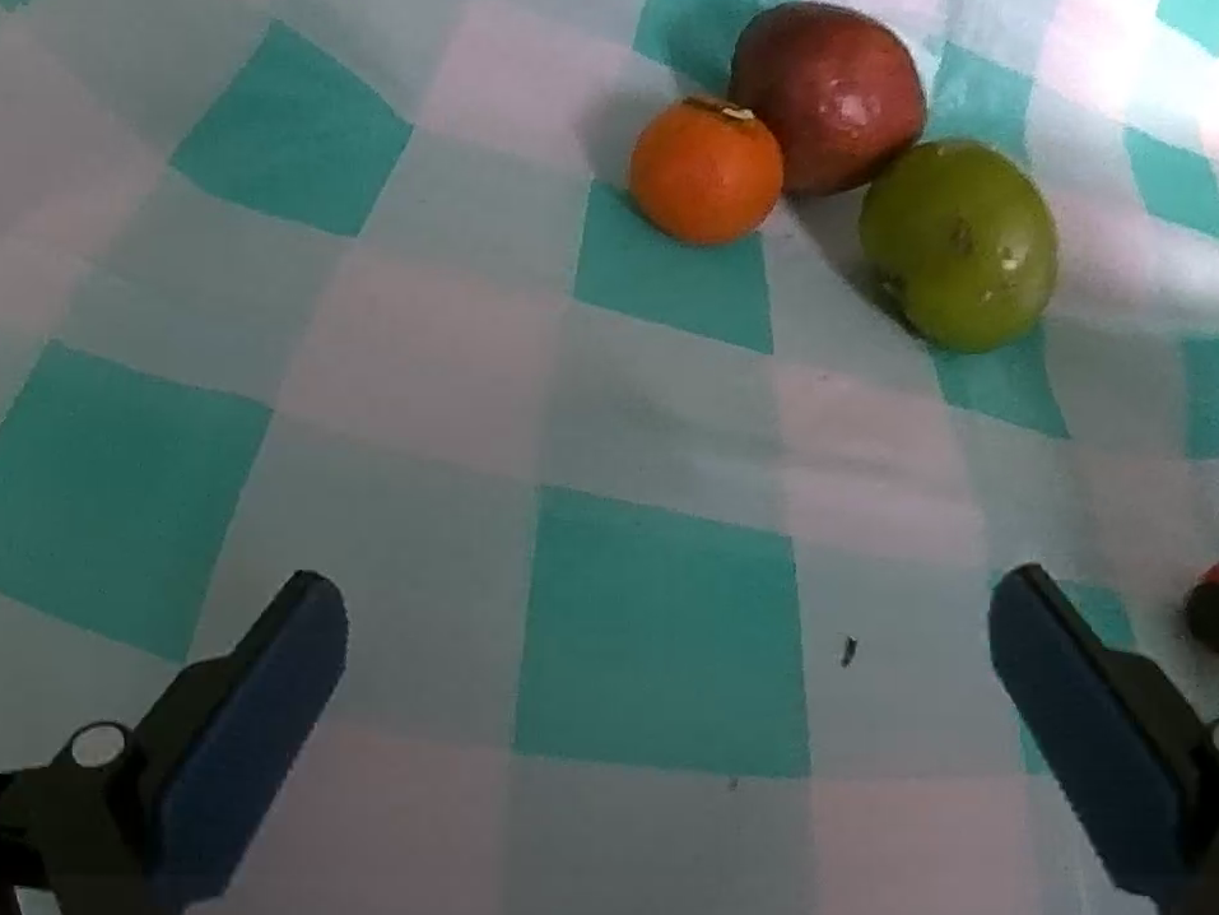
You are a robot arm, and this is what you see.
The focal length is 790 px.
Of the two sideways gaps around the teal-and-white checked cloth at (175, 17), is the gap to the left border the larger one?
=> no
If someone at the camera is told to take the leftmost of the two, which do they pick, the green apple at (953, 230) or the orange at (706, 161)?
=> the orange
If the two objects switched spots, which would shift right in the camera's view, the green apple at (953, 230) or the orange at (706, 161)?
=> the orange
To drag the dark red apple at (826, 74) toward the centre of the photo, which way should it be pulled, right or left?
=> left
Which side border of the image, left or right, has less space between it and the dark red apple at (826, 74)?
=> right
